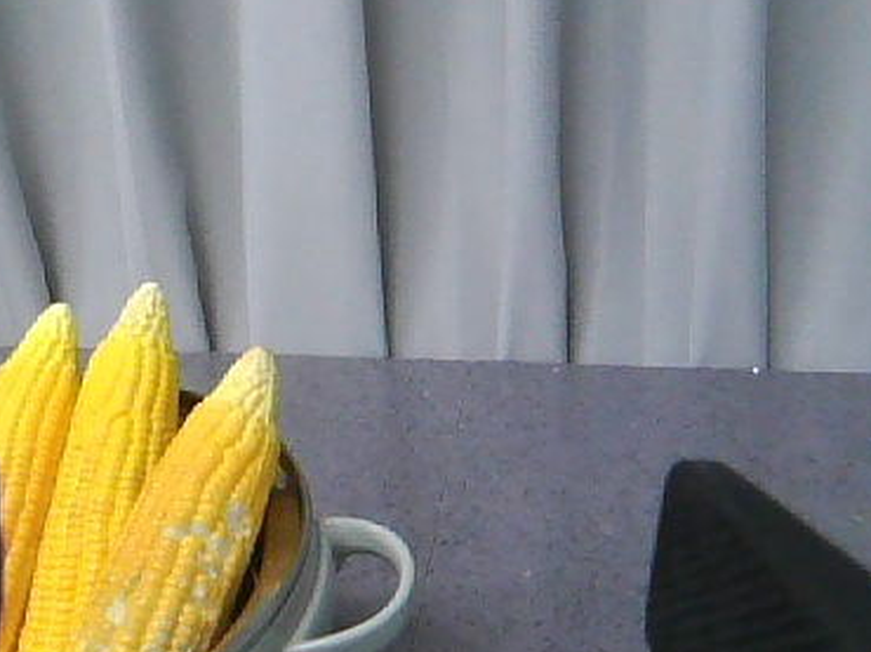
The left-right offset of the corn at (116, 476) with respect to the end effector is 3.2 in to the left.
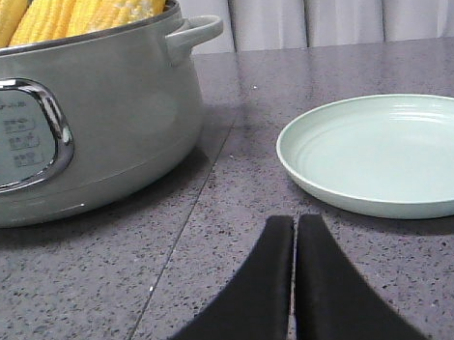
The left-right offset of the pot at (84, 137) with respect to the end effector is 5.4 in to the left.
